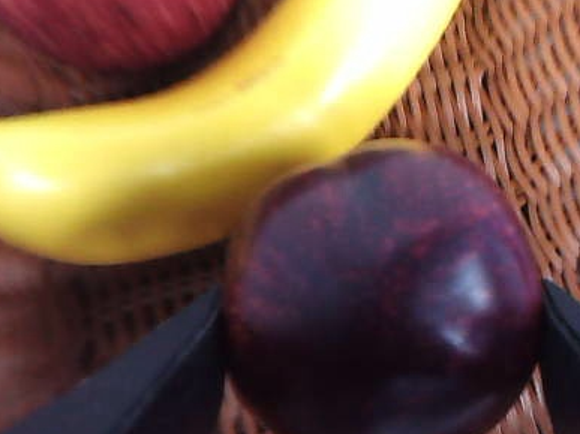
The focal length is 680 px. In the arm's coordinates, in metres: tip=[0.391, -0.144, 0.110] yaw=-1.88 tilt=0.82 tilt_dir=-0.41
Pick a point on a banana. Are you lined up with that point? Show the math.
Banana: pixel (144, 177)
Spot straight below the gripper: (390, 303)
Offset right in the image: about -0.052 m
Offset up in the image: about 0.033 m
Image right, in the arm's axes = (cos(yaw), sin(yaw)) = (cos(-1.88), sin(-1.88)) = (-0.304, -0.953)
Image up, in the arm's axes = (-sin(yaw), cos(yaw)) = (0.953, -0.304)
Move = offset right * image right + offset up * image up = -0.052 * (-0.304, -0.953) + 0.033 * (0.953, -0.304) = (0.047, 0.040) m
Goal = tip + move = (0.391, -0.144) + (0.047, 0.040) = (0.438, -0.104) m
Length of the move = sqrt(0.047^2 + 0.040^2) = 0.062 m
Lined up (within 0.02 m)? 0.062 >= 0.02, so no
